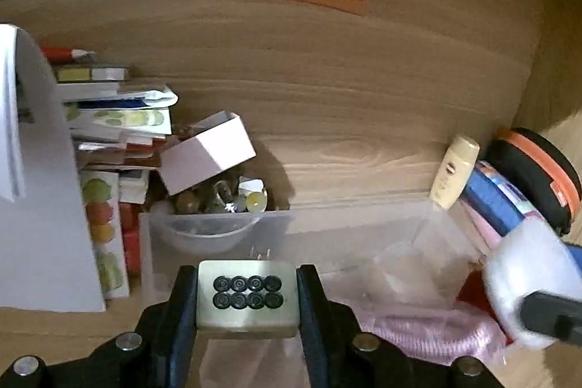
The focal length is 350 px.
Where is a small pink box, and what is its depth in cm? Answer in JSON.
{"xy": [208, 152], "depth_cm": 25.1}
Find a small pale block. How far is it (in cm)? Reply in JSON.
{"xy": [248, 296], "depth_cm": 10.9}
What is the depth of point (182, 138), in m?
0.254
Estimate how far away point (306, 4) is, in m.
0.273
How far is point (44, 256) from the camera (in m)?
0.198
